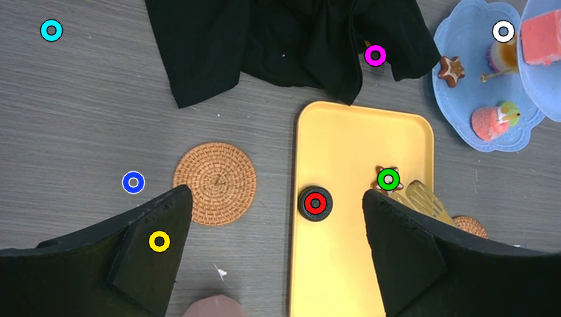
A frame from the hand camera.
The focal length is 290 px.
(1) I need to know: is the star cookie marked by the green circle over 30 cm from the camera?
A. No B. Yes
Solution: B
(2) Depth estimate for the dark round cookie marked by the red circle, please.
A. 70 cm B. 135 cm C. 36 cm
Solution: C
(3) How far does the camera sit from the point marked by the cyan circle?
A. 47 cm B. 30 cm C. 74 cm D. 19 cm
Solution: B
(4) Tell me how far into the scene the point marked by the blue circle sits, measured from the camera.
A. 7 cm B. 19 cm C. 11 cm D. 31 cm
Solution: D
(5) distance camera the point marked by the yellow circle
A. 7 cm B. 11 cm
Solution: B
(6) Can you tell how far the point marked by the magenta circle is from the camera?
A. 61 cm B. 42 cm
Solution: B
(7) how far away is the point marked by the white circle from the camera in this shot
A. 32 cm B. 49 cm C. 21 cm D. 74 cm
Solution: B
